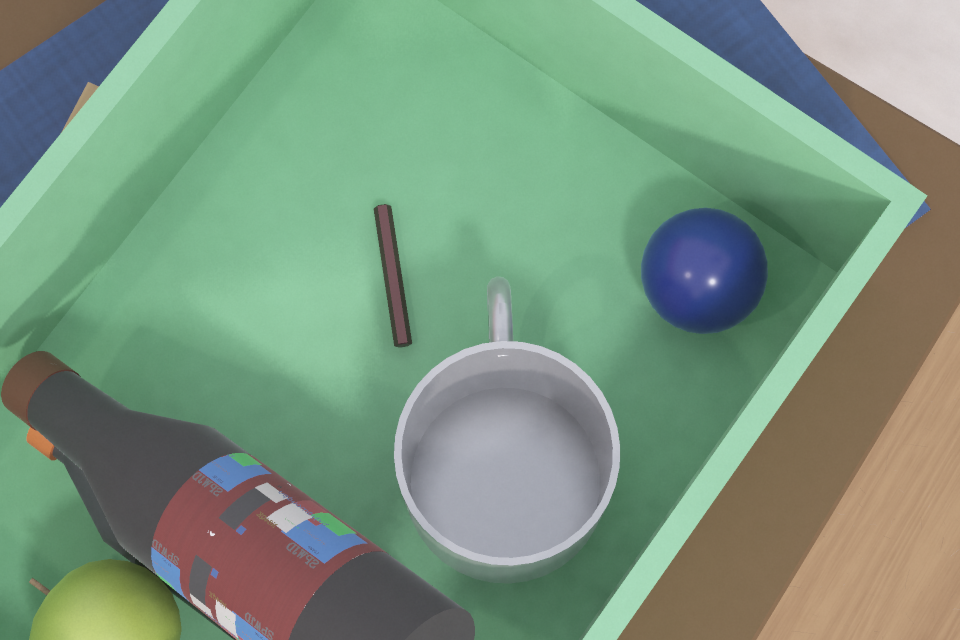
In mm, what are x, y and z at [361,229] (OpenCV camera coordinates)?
(-56, -42, 851)

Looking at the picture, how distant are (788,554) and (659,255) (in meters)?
0.149

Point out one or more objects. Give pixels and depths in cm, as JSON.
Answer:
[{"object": "mug", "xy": [506, 455], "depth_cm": 82.3}, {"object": "bottle", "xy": [227, 522], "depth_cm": 68.3}]

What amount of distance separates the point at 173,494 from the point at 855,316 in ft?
1.102

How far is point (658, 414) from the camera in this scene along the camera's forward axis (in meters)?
0.831

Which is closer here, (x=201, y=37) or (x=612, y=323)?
(x=201, y=37)

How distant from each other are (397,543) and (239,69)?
0.758ft

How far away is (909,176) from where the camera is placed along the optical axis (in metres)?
0.860

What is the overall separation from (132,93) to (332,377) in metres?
0.166

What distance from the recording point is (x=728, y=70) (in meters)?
0.744

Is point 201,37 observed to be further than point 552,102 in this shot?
No

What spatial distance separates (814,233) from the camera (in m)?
0.820

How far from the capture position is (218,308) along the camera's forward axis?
0.843 meters

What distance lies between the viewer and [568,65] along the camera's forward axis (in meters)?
0.837

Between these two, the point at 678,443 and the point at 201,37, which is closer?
the point at 201,37

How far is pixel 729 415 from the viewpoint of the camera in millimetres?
831

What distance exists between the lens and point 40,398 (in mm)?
755

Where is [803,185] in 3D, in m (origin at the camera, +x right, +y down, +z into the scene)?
(0.139, -0.058, 0.778)
